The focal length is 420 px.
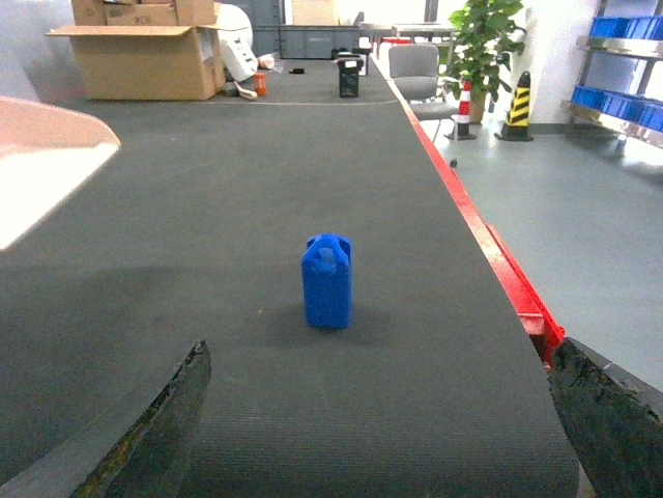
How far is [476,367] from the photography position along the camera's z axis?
1.262ft

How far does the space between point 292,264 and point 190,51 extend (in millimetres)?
1277

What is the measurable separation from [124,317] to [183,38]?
4.391 feet

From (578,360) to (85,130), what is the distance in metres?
0.448

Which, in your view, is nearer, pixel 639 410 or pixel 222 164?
pixel 639 410

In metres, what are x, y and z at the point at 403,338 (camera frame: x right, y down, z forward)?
(0.069, 0.087, 0.419)

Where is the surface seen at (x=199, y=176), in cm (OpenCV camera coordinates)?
(-28.5, -16.0, 84.7)

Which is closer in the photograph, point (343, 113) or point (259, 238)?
point (259, 238)

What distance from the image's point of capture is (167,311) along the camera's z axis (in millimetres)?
460

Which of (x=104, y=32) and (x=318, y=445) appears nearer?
(x=318, y=445)

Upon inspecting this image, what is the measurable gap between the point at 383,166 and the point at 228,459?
0.709 m

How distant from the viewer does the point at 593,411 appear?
82mm

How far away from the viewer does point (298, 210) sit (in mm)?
703

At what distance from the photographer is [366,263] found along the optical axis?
0.549m

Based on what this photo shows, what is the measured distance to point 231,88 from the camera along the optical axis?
1.622 metres

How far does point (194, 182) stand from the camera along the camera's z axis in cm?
82.3

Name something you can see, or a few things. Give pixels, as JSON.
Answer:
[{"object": "chair", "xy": [415, 73]}]

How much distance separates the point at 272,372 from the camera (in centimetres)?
37.9
